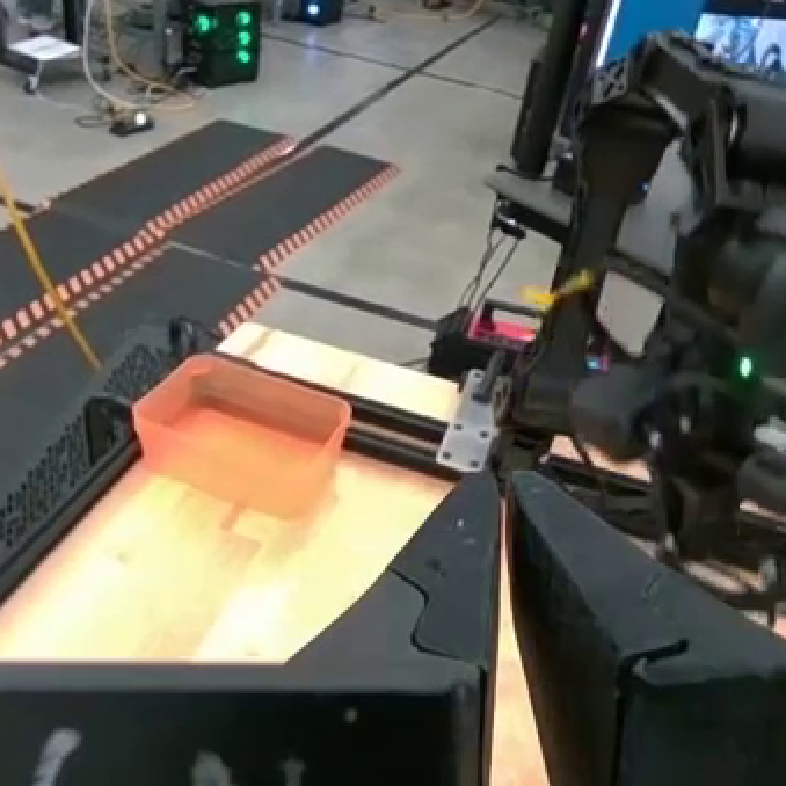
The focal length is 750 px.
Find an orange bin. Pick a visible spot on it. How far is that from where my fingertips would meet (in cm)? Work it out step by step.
Where the fingertips would meet: pixel (500, 506), depth ≈ 11.0 cm
Orange bin: pixel (242, 434), depth ≈ 78.8 cm
Forward = object depth − fingertip depth = 78.8 − 11.0 = 67.8 cm
Right of the fingertips ≈ -20.7 cm
Down from the fingertips ≈ 4.3 cm
Distance = √(forward² + right² + down²) = √(67.8² + (-20.7)² + 4.3²) = 71.0 cm
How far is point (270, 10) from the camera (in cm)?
583.3
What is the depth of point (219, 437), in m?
0.779
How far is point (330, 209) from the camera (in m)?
3.347
